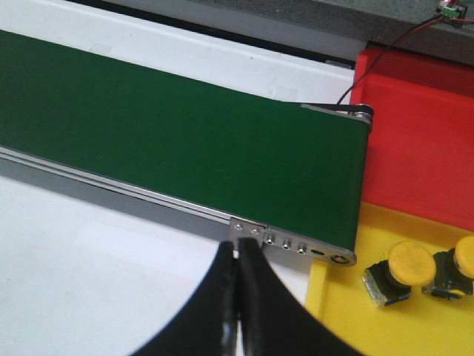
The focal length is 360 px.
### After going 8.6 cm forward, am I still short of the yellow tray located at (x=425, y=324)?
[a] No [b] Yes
b

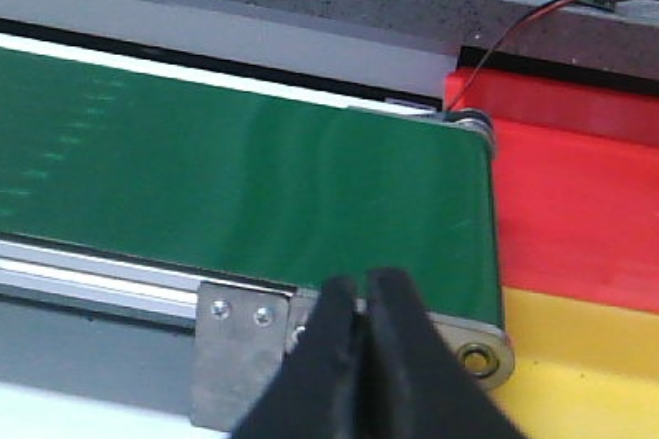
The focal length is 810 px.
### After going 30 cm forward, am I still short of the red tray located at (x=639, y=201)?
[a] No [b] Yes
b

